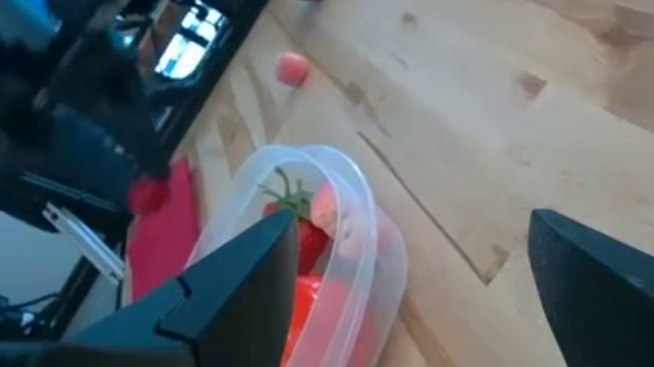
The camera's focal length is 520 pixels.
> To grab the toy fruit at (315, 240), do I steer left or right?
That's left.
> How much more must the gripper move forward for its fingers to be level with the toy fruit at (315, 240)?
Still 152mm.
